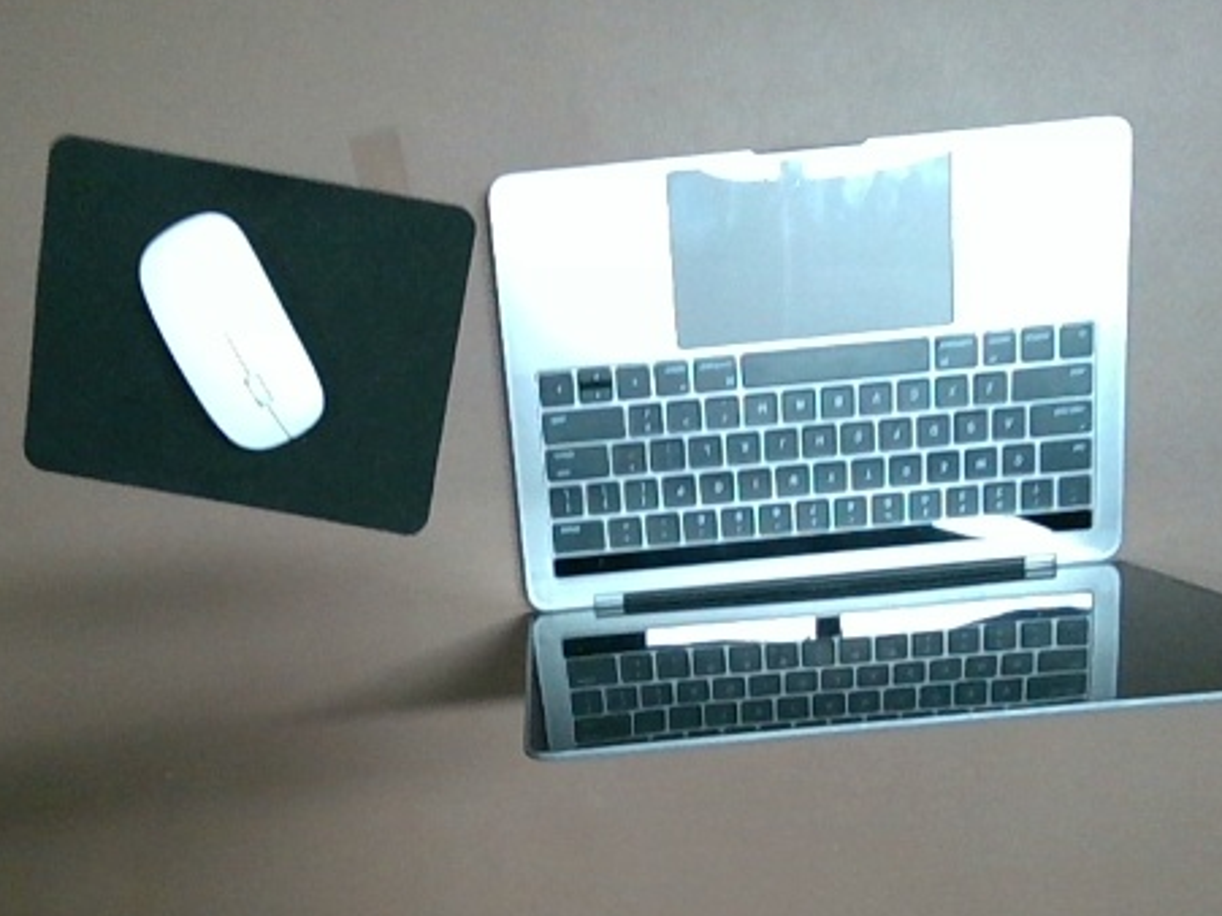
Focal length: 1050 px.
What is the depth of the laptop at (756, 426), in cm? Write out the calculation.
Physical span ≈ 30.1 cm
Opposite edges: (513, 450), (1123, 392)
Span in pixels = √((1123 - 513)² + (450 - 392)²) = 613 px
Depth = focal length × physical span / span in pixels = 1050 × 30.1 / 613 = 51.6 cm
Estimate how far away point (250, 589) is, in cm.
54.1
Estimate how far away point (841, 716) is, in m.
0.349
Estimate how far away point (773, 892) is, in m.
0.573
